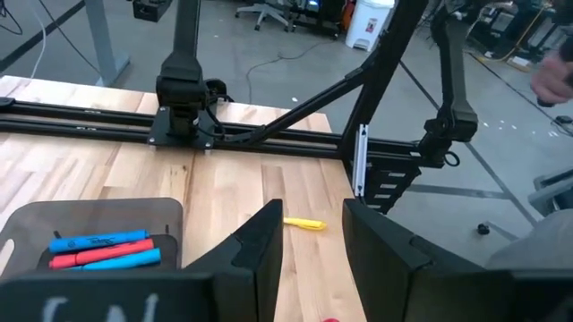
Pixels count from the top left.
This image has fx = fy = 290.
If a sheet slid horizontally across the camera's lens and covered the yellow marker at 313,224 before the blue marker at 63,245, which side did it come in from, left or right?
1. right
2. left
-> 1
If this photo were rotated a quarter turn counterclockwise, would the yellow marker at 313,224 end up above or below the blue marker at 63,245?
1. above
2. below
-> 1
